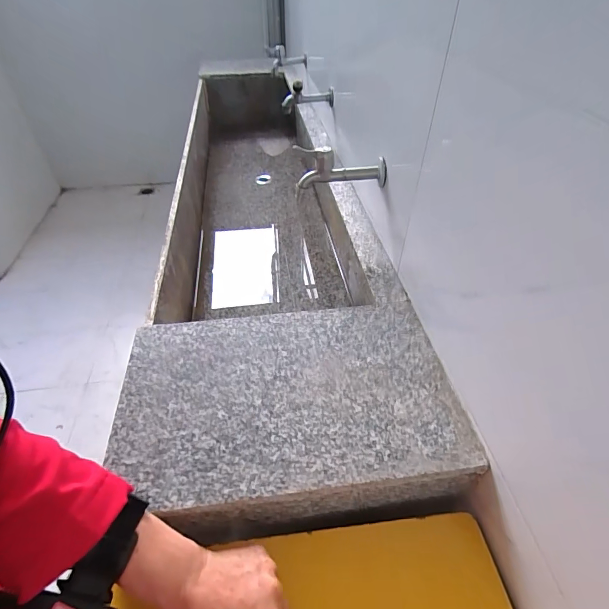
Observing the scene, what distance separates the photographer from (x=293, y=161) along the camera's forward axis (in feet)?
4.74

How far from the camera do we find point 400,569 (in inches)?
15.15

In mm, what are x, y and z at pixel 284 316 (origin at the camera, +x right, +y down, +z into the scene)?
(-29, 17, 547)

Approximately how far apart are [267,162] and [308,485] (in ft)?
4.21

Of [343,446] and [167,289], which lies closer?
[343,446]

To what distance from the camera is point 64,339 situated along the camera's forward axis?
5.106 feet

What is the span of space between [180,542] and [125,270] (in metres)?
1.97

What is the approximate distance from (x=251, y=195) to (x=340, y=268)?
50.8 cm

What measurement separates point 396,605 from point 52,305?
1.77 metres

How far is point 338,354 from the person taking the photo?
497mm

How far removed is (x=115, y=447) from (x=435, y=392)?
0.37 metres

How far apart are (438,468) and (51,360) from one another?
1552 millimetres

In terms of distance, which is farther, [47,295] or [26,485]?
[47,295]

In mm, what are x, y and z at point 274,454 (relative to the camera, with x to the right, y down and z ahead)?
(-32, 160, 398)

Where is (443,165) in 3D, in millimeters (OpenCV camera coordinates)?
(242, -242, 649)

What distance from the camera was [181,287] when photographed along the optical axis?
770 millimetres

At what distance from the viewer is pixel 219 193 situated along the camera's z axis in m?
1.24

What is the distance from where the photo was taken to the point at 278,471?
0.39 meters

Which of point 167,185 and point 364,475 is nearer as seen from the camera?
point 364,475

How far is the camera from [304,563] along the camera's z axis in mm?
390

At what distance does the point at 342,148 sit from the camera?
112.6 cm

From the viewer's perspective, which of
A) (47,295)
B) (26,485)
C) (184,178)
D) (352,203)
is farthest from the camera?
(47,295)

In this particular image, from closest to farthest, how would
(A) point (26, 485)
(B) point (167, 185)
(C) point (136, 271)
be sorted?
(A) point (26, 485) < (C) point (136, 271) < (B) point (167, 185)
